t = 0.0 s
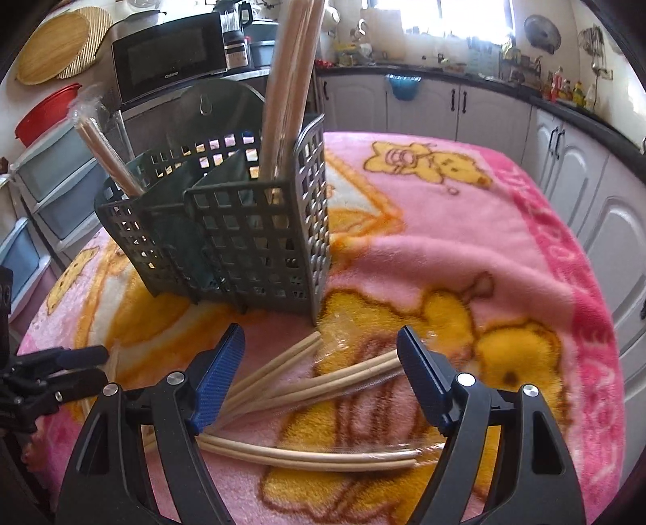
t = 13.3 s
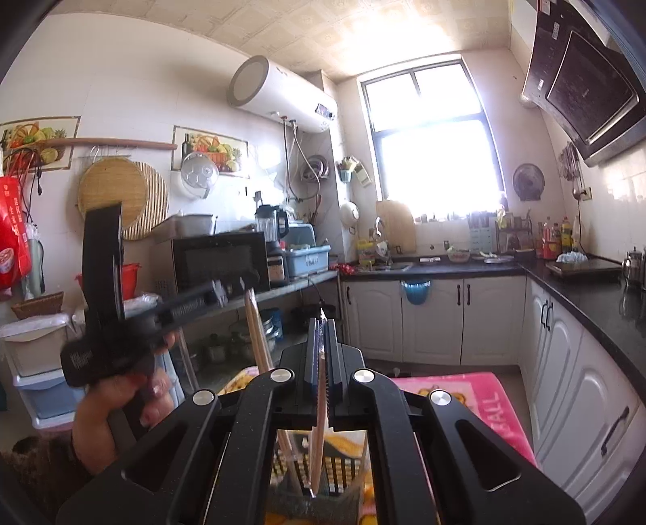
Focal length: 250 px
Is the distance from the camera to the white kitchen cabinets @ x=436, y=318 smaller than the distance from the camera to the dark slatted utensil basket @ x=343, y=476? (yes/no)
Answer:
no
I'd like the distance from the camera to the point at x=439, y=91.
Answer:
around 1716 millimetres
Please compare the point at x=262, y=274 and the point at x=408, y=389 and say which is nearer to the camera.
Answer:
the point at x=408, y=389
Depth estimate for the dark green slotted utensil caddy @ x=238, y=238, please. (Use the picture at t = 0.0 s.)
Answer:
around 137 millimetres
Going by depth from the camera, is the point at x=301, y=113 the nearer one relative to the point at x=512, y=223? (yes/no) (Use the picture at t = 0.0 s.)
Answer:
yes
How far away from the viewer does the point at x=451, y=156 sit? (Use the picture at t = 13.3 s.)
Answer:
around 1774 millimetres
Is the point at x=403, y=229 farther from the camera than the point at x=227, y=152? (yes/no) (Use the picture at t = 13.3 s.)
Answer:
yes
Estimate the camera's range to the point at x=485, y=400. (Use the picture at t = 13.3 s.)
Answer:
around 445 millimetres
